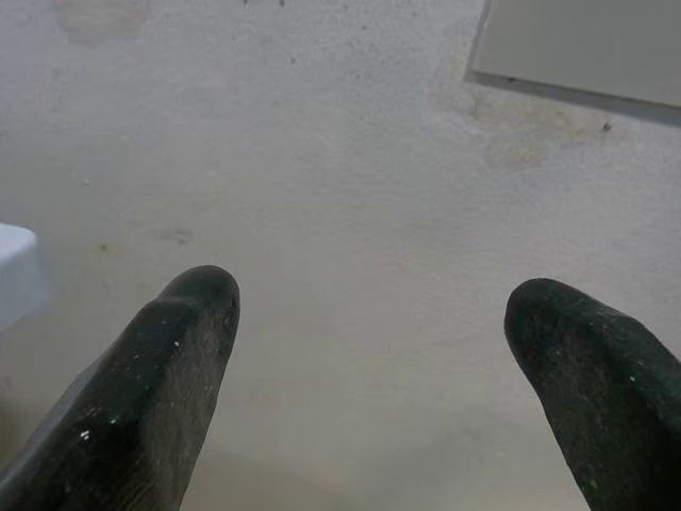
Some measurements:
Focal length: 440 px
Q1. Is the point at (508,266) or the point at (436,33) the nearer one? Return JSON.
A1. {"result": "point at (436,33)"}

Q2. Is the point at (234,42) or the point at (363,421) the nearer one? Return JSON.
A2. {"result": "point at (234,42)"}

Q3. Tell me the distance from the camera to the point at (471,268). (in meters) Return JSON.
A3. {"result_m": 0.317}

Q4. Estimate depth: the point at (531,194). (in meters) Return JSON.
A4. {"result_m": 0.284}

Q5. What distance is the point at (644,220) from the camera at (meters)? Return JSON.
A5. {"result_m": 0.280}

